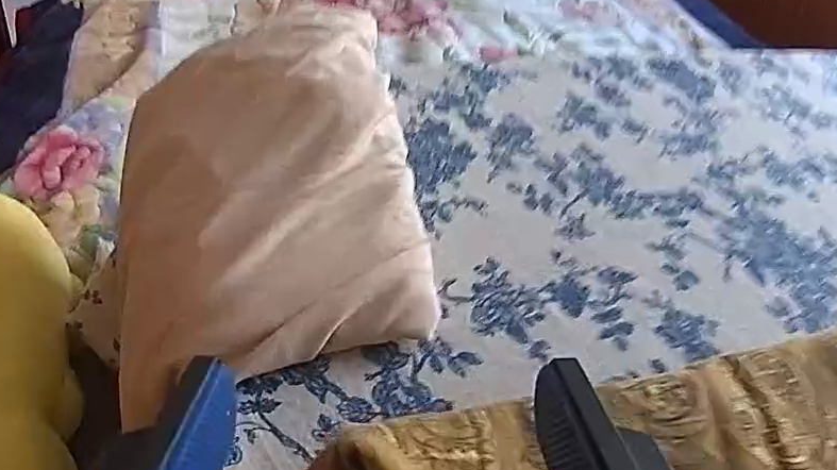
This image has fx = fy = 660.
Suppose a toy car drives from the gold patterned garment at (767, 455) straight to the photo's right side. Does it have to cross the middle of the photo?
No
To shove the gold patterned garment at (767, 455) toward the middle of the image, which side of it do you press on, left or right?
Right
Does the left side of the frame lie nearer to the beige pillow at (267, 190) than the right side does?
Yes
